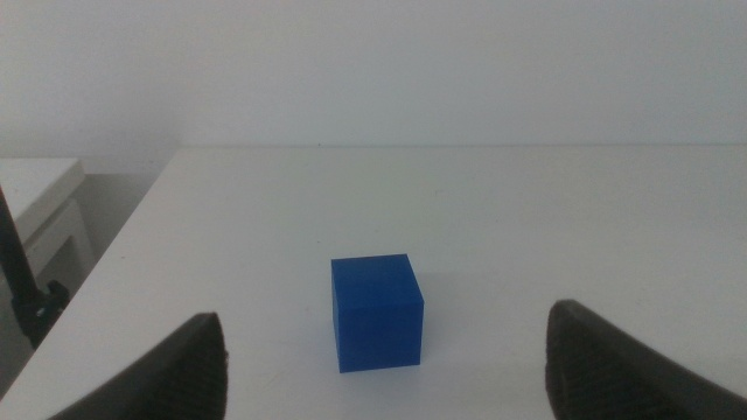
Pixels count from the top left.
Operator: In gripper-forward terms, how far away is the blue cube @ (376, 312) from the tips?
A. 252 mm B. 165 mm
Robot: B
